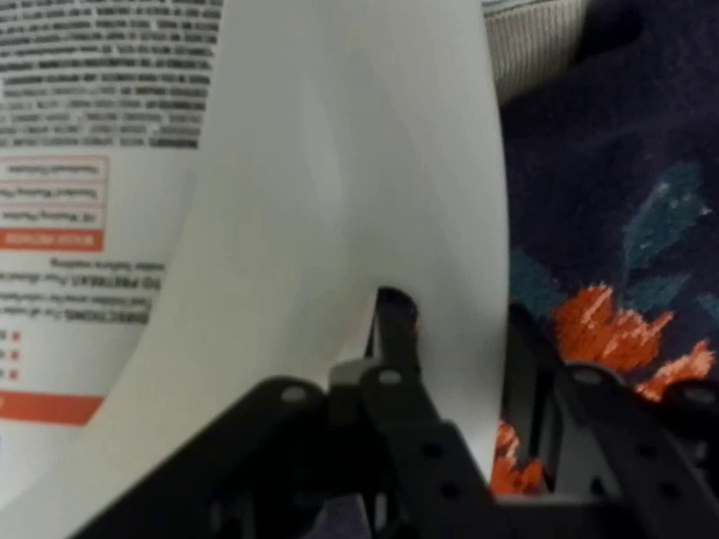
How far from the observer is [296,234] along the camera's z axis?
0.581 feet

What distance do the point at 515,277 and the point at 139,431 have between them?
0.168 meters

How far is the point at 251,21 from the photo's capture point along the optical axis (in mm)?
183

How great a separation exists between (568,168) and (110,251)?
18.0cm

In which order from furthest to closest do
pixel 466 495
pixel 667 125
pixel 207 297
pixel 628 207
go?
pixel 628 207 → pixel 667 125 → pixel 207 297 → pixel 466 495

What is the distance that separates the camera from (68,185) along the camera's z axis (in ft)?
0.612

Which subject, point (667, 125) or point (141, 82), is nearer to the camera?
point (141, 82)

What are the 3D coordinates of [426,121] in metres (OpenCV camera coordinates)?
(0.017, -0.039, 0.175)

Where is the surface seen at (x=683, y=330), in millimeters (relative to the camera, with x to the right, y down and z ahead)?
(141, 27, 296)

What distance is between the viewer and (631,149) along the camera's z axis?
0.254 metres

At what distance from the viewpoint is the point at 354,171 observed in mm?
176

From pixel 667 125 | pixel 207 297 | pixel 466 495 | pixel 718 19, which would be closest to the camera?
pixel 466 495

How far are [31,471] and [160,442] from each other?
0.039 m

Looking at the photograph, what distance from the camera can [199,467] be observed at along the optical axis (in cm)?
9.9

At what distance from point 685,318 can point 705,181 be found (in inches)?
2.59

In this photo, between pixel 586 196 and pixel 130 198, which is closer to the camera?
pixel 130 198

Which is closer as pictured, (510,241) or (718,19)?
(718,19)

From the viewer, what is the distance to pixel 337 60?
177 millimetres

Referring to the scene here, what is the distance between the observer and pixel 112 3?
0.631ft

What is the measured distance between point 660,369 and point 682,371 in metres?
0.012

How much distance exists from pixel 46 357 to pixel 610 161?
0.212 metres

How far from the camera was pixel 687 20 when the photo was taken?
204 mm

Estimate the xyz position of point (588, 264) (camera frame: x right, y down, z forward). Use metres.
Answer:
(0.093, -0.002, 0.276)
